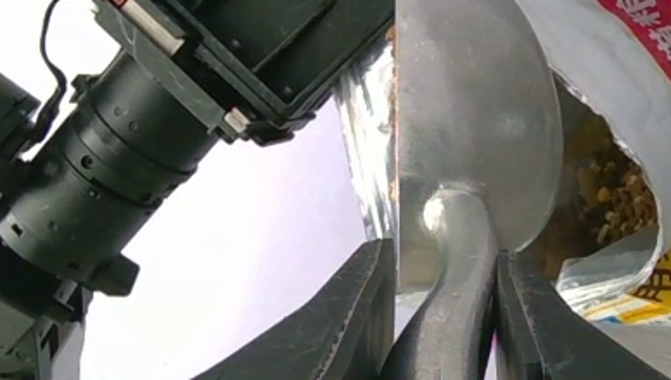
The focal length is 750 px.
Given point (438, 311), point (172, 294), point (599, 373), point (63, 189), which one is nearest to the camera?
point (599, 373)

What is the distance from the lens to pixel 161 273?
0.825 m

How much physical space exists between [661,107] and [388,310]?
12.1cm

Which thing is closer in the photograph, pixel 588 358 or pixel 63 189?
pixel 588 358

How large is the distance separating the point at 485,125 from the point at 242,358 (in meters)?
0.088

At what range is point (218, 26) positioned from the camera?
0.328 meters

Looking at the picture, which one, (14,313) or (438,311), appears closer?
(438,311)

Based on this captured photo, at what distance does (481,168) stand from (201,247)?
0.691 metres

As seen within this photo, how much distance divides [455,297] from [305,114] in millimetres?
224

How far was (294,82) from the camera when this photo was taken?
32.6 cm

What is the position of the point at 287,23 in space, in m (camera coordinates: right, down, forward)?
(-0.019, -0.071, 0.325)

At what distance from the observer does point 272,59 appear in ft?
1.061

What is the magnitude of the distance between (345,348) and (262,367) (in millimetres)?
11

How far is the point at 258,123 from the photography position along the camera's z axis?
32.0 centimetres

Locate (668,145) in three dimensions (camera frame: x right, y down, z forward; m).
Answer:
(0.097, -0.013, 0.206)

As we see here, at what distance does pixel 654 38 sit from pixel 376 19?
0.134 metres

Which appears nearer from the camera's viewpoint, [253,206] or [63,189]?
[63,189]

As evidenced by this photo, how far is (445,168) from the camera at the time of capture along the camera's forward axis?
0.519 feet

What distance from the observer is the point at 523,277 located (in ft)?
0.401

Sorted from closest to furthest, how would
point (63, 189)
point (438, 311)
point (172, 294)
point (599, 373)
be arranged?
point (599, 373) → point (438, 311) → point (63, 189) → point (172, 294)

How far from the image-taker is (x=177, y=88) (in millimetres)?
315

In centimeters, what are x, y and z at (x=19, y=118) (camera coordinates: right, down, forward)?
(-13.3, -3.1, 34.5)

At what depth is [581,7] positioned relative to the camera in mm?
198
